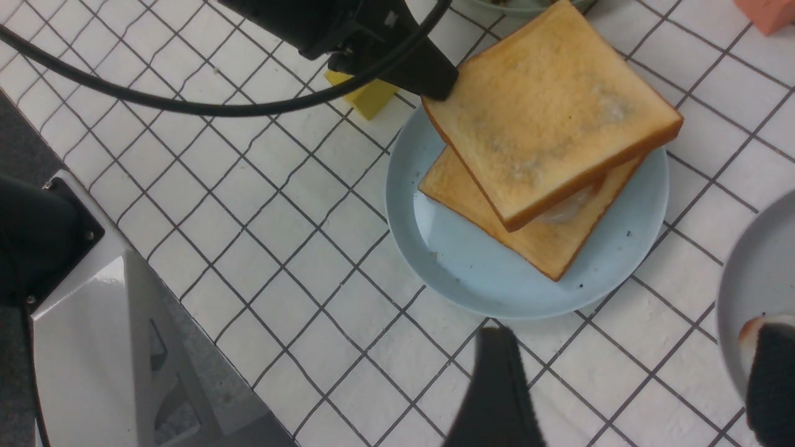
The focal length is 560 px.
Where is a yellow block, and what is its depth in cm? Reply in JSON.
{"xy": [368, 98], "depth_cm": 43.0}
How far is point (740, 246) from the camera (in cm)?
33.6
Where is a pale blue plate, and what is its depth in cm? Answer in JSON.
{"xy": [473, 270], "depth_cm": 39.2}
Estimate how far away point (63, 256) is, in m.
0.484
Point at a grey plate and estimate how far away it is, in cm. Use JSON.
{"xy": [758, 283], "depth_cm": 33.7}
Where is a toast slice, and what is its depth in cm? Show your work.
Position in the image: (550, 113)
Opposite edges: (467, 168), (625, 63)
Apparent span = √((625 − 467)² + (168 − 63)²) = 190 px
Actual span ≈ 11.4 cm
Distance from the camera = focal length × actual span ÷ apparent span = 560 × 11.4 ÷ 190 = 33.6 cm
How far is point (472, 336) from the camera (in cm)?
38.0
